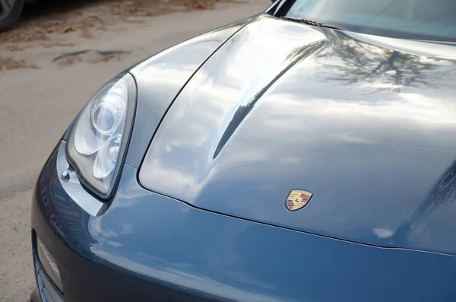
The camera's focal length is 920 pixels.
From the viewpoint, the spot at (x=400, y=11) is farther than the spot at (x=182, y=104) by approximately 55 cm.
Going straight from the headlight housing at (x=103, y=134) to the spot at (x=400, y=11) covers 126 cm.
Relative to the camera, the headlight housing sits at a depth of 283 cm.
